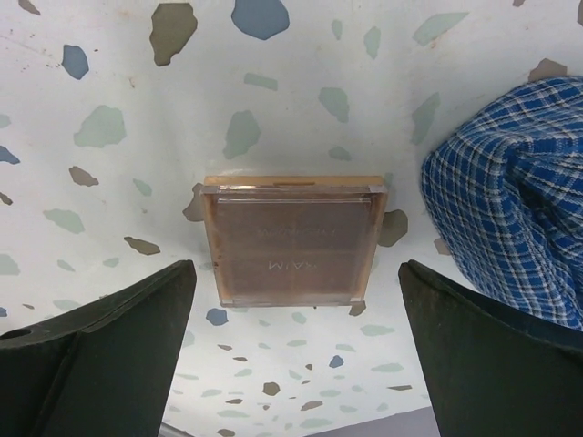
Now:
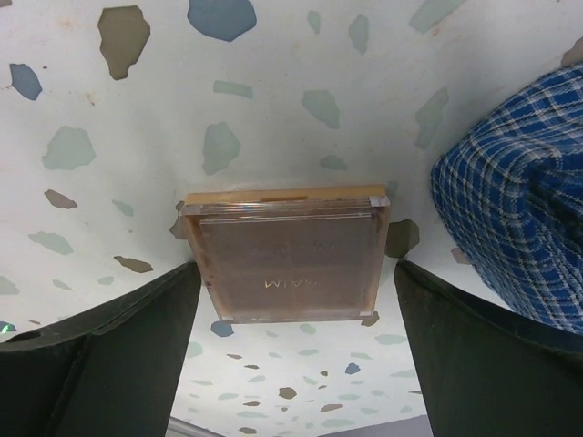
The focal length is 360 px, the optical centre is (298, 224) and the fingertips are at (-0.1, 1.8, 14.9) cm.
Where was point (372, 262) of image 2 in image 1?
[366, 247]
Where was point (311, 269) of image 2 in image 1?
[313, 252]
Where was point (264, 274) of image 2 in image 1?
[269, 255]
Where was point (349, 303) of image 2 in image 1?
[342, 288]
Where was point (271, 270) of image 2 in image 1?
[276, 252]
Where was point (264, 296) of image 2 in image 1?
[266, 278]
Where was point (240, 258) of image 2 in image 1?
[249, 238]
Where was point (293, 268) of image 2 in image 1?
[296, 250]
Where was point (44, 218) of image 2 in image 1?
[62, 195]
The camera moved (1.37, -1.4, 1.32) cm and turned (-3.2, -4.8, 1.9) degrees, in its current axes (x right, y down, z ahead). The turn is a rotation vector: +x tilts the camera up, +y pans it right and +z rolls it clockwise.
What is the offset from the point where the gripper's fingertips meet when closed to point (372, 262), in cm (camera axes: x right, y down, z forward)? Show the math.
Match in image 1: (366, 247)
Lens distortion: small
Corrected for the turn = (366, 247) rotated by (3.2, 4.8, -1.9) degrees = (398, 224)
Disparity in y = 224 - 262 = -38 px
Pixels from centre = 224 - 224 = 0 px
Depth = (focal length × move down - pixels from centre × move ahead) / disparity = (360 × (-1.4) - 0 × 1.32) / (-38) = (-504 - 0) / (-38) = -504 / (-38) = 13.3 cm
Right of the camera = (x - centre x) × depth / focal length = (372 - 298) × 13.3 / 360 = 2.7 cm
Down from the camera = (y - centre y) × depth / focal length = (262 - 224) × 13.3 / 360 = 1.4 cm
From the fingertips = (right, down, depth) - fingertips = (2.7, 1.4, 13.3) - (-0.1, 1.8, 14.9) = (2.8, -0.4, -1.6) cm
Would closing now pinch that exact spot? maybe
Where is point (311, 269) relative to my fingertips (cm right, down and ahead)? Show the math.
Match in image 1: (313, 252)
Lens distortion: small
Corrected for the turn = (313, 252) rotated by (3.2, 4.8, -1.9) degrees = (344, 231)
Disparity in y = 231 - 269 = -38 px
Pixels from centre = 231 - 224 = 7 px
Depth = (focal length × move down - pixels from centre × move ahead) / disparity = (360 × (-1.4) - 7 × 1.32) / (-38) = (-504 - 9.24) / (-38) = -513.24 / (-38) = 13.5 cm
Right of the camera = (x - centre x) × depth / focal length = (311 - 298) × 13.5 / 360 = 0.5 cm
Down from the camera = (y - centre y) × depth / focal length = (269 - 224) × 13.5 / 360 = 1.7 cm
From the fingertips = (right, down, depth) - fingertips = (0.5, 1.7, 13.5) - (-0.1, 1.8, 14.9) = (0.6, -0.1, -1.4) cm
Would closing now pinch that exact spot? maybe
